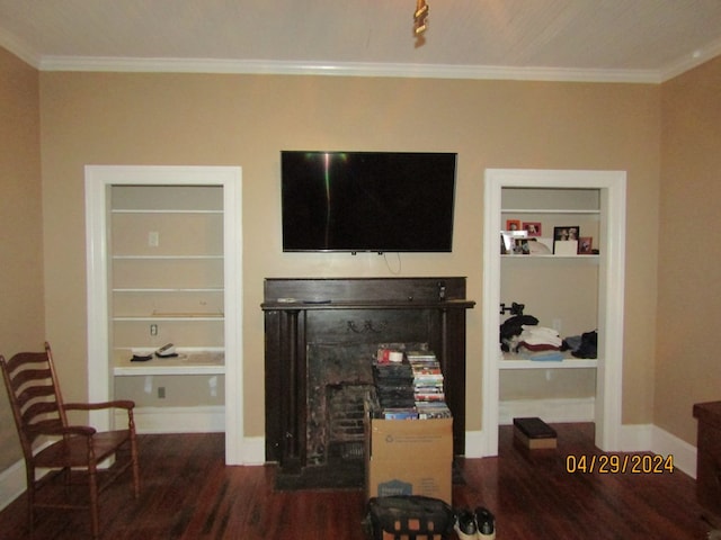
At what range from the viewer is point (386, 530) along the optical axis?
1.95m

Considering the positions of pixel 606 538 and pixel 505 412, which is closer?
pixel 606 538

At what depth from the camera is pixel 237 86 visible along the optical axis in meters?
2.87

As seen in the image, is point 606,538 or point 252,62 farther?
point 252,62

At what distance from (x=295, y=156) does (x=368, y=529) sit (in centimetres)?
231

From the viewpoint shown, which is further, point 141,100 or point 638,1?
point 141,100

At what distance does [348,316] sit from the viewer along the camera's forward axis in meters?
2.90

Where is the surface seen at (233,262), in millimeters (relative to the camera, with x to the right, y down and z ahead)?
(-895, -52, 2881)

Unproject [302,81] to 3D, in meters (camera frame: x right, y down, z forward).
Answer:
(-0.41, -1.34, 2.89)

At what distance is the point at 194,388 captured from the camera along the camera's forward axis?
348 cm

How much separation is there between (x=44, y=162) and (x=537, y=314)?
3995mm

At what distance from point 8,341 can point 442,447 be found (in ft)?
8.90

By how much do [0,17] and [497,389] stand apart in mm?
3923

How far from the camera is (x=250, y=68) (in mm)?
2850

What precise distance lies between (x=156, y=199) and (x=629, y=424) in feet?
13.7

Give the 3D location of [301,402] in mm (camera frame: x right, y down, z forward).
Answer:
(-413, 923, 2846)

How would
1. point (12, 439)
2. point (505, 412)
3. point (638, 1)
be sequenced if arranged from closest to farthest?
point (638, 1) → point (12, 439) → point (505, 412)

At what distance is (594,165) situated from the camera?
304 centimetres

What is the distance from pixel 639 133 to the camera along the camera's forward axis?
3.06m

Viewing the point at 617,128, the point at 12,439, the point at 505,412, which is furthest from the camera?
the point at 505,412

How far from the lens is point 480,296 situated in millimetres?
3010

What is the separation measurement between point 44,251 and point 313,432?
227 centimetres

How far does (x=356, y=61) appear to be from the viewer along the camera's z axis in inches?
112
